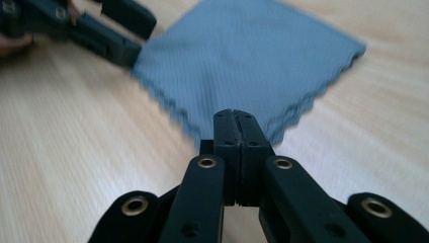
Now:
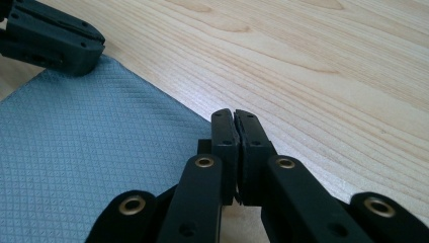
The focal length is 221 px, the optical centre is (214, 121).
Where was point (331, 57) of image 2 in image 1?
out of view
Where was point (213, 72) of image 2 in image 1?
out of view
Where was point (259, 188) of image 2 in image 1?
on the gripper
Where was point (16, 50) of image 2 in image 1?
moved
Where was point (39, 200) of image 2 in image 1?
[255, 27]
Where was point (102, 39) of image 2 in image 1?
moved
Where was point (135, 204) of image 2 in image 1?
on the gripper
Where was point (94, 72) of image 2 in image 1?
moved
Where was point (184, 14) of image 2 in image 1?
out of view
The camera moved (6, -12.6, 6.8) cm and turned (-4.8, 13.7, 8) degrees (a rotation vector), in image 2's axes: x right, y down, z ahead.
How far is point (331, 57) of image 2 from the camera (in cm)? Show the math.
Same point in image 1: out of view, so can't triangulate
Estimated depth: about 14.3 cm
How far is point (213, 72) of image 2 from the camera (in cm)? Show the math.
Same point in image 1: out of view, so can't triangulate
Estimated depth: about 13.7 cm
